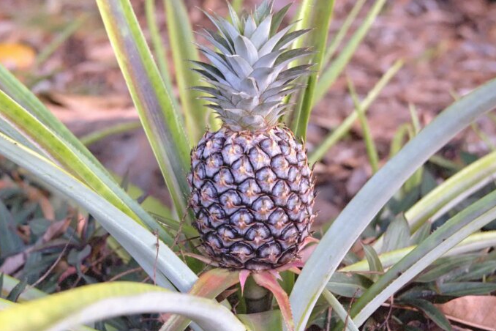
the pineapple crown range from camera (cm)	97.1
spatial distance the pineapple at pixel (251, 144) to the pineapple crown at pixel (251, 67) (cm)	6.8
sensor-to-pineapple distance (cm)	97.7
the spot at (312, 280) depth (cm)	93.4
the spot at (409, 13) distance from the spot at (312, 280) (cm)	160.8
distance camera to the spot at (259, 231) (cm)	97.0
